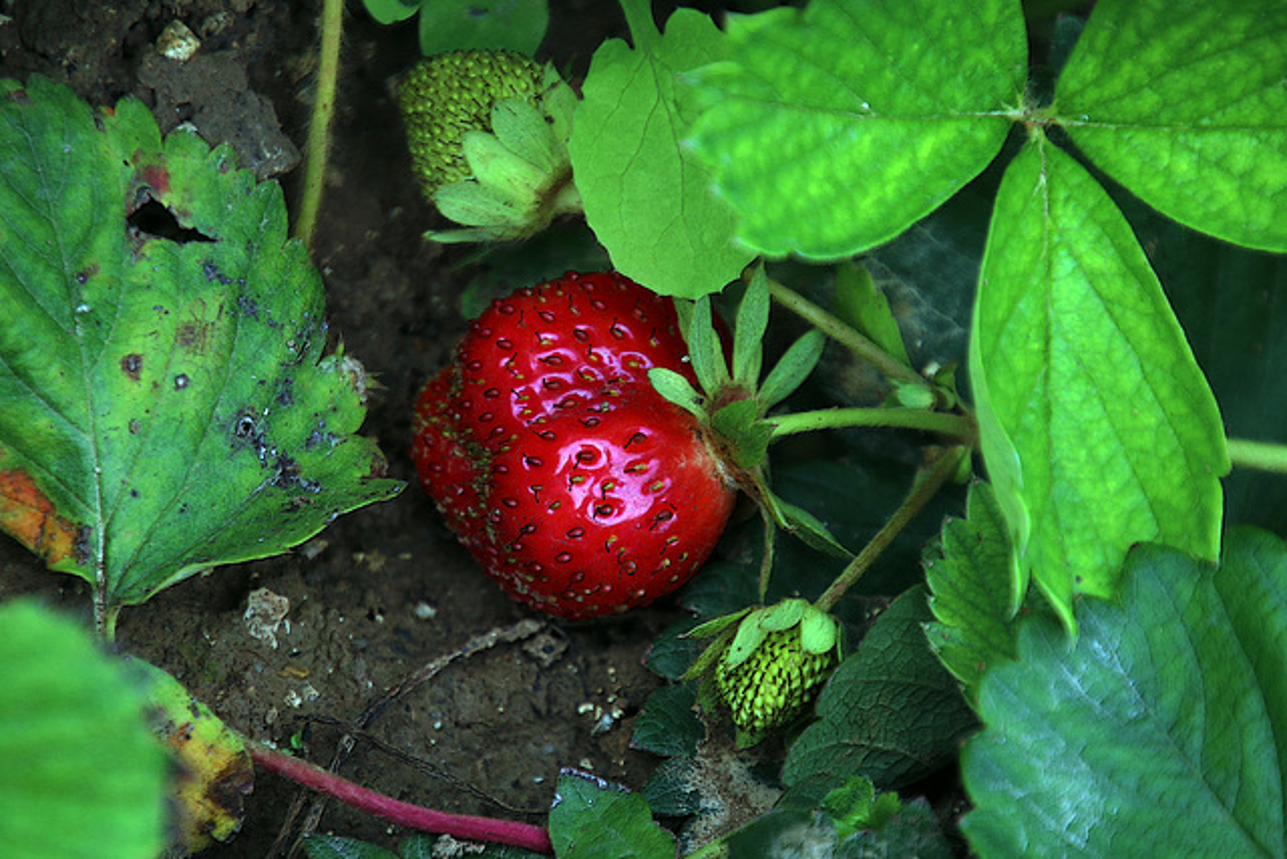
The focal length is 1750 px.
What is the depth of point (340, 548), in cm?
18.0
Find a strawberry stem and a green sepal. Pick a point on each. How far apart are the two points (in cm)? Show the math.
Strawberry stem: pixel (873, 419), depth: about 16.4 cm
Green sepal: pixel (751, 332), depth: about 16.3 cm
Offset in the image plane: about 1.4 cm
Depth offset = 16.4 - 16.3 = 0.1 cm
Total distance = sqrt(offset in the image plane^2 + depth offset^2) = sqrt(1.4^2 + 0.1^2) = 1.4 cm
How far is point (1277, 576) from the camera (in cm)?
14.8
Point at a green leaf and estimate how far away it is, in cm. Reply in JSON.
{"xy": [1086, 389], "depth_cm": 14.4}
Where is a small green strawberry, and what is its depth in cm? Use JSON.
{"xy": [489, 141], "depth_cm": 16.6}
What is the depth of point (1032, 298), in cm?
14.4
